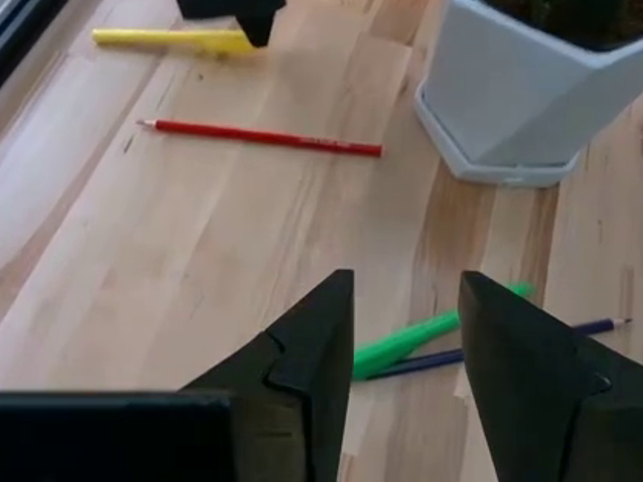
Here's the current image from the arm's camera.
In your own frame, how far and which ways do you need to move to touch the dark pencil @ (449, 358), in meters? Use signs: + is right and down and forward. [+0.037, +0.129, +0.152]
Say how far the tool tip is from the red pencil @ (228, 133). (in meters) 0.273
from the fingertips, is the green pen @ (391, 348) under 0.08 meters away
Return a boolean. false
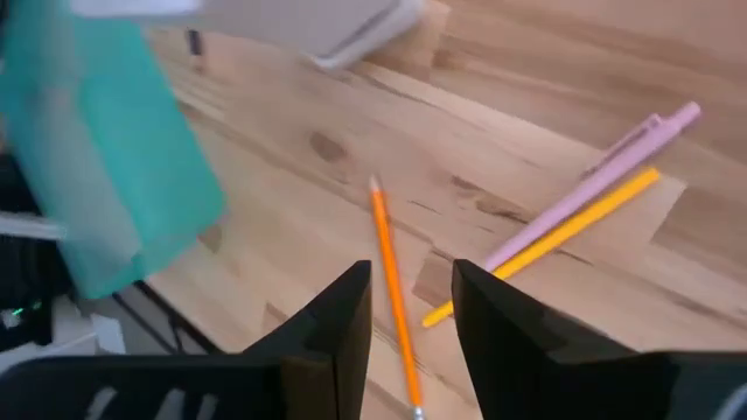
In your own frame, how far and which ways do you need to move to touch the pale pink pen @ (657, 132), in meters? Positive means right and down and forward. [+0.119, -0.028, +0.081]
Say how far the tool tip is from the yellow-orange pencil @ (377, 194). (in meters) 0.152
